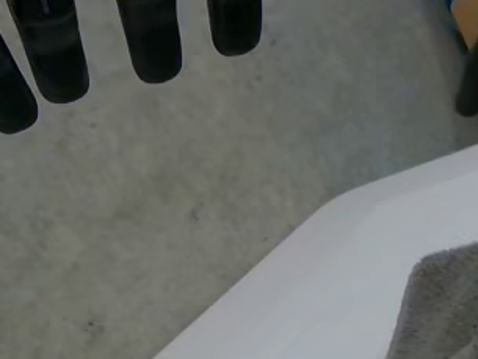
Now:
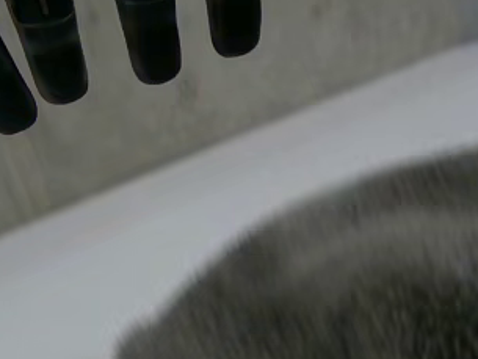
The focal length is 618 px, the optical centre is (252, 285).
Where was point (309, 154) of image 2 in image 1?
out of view
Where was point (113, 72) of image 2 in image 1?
[17, 340]
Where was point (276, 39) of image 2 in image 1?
[164, 254]
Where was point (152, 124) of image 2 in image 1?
out of view
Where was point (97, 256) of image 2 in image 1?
out of view
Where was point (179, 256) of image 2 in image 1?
out of view
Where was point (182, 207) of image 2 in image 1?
out of view
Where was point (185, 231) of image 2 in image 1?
out of view
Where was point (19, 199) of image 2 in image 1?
out of view
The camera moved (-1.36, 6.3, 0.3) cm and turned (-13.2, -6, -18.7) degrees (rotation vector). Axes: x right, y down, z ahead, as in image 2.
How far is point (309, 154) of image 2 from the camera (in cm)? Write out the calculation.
In image 1: out of view, so can't triangulate
Depth by eye: about 55.3 cm
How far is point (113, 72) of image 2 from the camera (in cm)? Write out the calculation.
In image 1: (17, 340)
Lens distortion: small
With the camera's turn undone = (17, 340) rotated by (13.2, 6, 18.7) degrees = (102, 133)
Shift in y = 133 - 72 = 61 px
Pixels from centre = 133 - 285 = -152 px
Depth = (focal length * move down - pixels from centre * move ahead) / shift = (618 * 6.3 - (-152) * 0.3) / 61 = (3893.4 - (-45.6)) / 61 = 3939 / 61 = 64.6 cm
